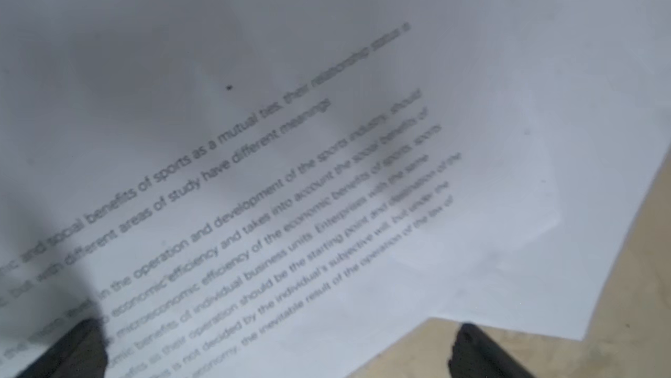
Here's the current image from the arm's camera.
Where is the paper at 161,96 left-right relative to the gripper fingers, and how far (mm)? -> 30 millimeters left
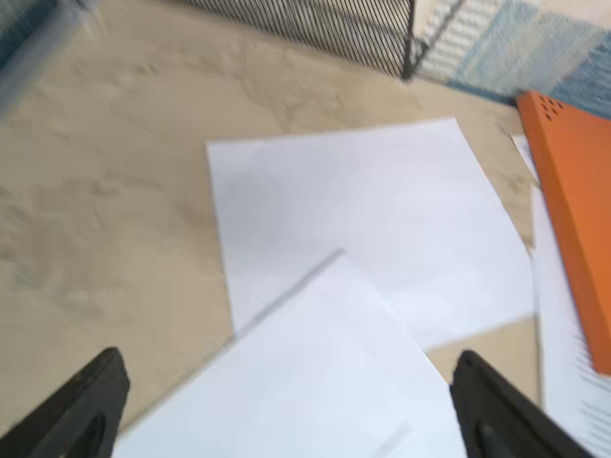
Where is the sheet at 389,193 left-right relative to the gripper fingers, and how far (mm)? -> 96 millimeters right
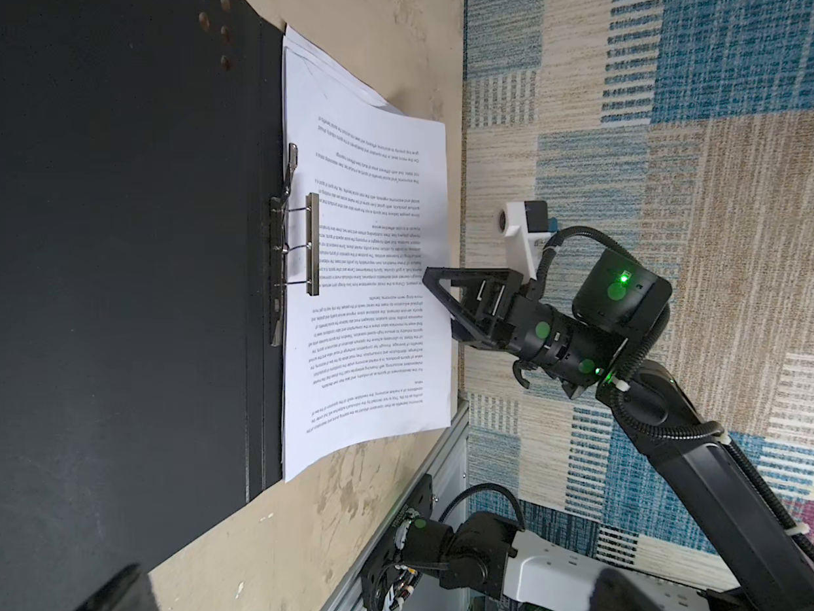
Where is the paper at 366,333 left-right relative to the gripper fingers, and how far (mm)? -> 13 millimeters left
